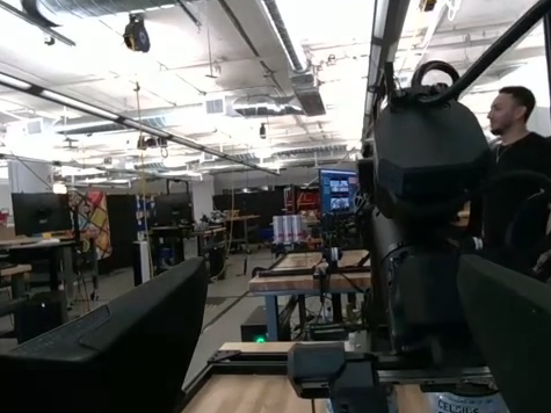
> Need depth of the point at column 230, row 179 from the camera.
5.68 m
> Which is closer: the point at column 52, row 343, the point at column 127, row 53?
The point at column 52, row 343
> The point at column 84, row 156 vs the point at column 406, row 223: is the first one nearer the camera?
Nope
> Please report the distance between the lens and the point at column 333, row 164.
5.58 m
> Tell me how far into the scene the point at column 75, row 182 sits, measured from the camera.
5.63 m
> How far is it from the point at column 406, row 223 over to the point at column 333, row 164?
5.43 m
